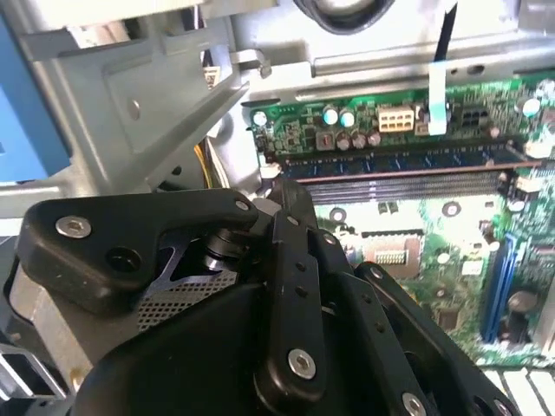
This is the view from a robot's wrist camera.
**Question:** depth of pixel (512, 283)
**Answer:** The depth is 24.8 centimetres.

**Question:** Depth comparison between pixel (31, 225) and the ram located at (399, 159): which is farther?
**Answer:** The ram located at (399, 159) is farther.

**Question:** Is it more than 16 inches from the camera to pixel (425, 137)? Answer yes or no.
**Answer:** no

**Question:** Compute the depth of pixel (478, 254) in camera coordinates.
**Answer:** Looks like 24.0 centimetres.

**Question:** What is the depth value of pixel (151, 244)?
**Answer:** That's 7.6 centimetres.

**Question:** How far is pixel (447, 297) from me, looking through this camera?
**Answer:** Its depth is about 26.2 centimetres.

